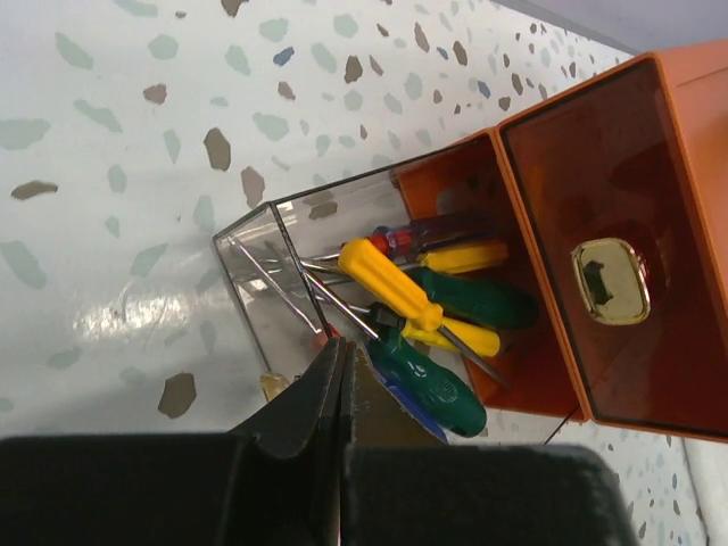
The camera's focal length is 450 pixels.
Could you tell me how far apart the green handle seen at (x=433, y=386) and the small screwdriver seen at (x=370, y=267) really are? Approximately 79 mm
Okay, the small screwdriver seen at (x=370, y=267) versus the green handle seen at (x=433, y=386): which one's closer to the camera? The small screwdriver
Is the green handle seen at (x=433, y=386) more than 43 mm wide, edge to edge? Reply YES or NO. NO
